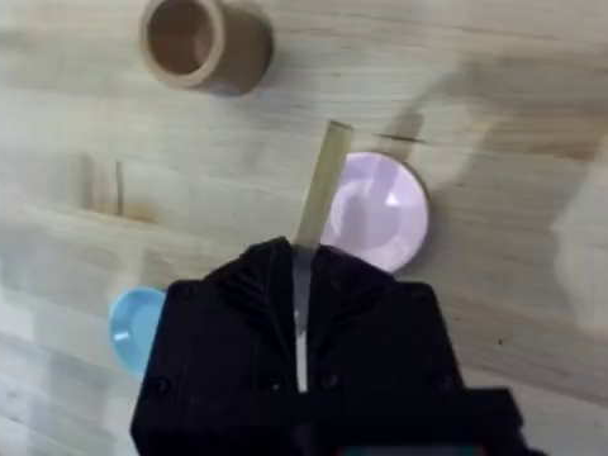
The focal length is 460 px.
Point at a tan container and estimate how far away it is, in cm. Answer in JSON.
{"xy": [190, 52], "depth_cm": 29.7}
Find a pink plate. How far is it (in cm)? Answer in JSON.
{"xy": [375, 229], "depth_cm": 29.5}
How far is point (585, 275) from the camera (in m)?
0.263
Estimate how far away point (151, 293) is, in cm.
35.7
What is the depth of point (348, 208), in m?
0.300
